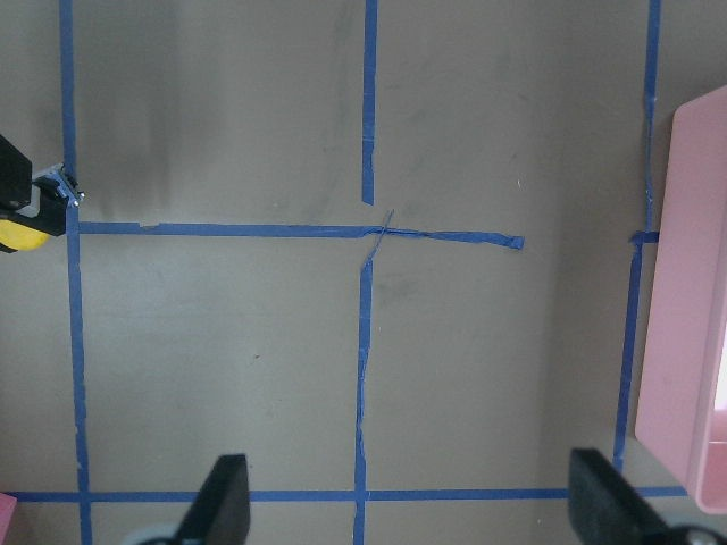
What depth does the camera see pixel [14, 242] at? Answer in centimeters.
roughly 35.4 cm
how far away is pixel [214, 117] from the camera in this shot
Answer in centimeters.
roughly 42.8 cm
What's the camera's distance to pixel [382, 24]? Answer in centimeters.
roughly 42.5 cm
Estimate how far from the lens pixel [287, 70] is. Answer in centimeters.
roughly 42.6 cm
Tell me how far into the scene pixel [25, 123] sits, measured from the camera. Answer in centimeters.
roughly 42.2 cm
